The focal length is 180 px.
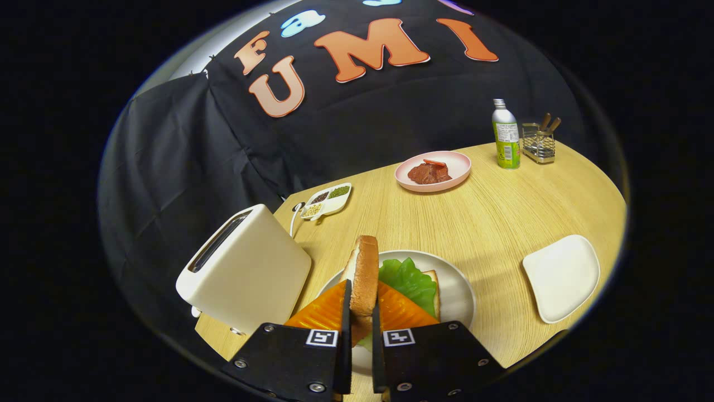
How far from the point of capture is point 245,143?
836mm

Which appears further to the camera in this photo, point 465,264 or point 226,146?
point 226,146

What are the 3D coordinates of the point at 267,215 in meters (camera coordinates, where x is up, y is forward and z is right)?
(-0.013, 0.244, -0.138)

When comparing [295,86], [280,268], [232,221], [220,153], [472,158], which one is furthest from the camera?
[220,153]

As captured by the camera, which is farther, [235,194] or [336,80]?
[235,194]

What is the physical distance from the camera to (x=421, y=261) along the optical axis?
227 mm

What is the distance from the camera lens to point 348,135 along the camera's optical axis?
714 mm

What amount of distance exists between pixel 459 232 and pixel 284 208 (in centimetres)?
64.7

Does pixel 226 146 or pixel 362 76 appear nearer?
pixel 362 76

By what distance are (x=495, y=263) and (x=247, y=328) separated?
13.23 inches

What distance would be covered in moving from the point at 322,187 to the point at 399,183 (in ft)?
1.207

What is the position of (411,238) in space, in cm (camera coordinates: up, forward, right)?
(-5.8, 30.0, 8.5)

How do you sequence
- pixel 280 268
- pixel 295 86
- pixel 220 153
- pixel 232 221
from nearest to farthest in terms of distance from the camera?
pixel 280 268, pixel 232 221, pixel 295 86, pixel 220 153

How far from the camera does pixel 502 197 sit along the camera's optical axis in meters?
0.284

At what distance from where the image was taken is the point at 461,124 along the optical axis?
0.542m

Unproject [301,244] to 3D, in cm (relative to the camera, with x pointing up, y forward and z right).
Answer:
(-9.8, 41.0, -14.2)

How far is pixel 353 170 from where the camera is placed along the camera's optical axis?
0.831 m

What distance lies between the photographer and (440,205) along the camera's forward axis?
348mm

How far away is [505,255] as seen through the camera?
0.185 m

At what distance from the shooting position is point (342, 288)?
0.121 m

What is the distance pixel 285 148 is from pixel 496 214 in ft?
3.136

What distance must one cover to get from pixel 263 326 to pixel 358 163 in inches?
31.30

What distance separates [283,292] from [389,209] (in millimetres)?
291
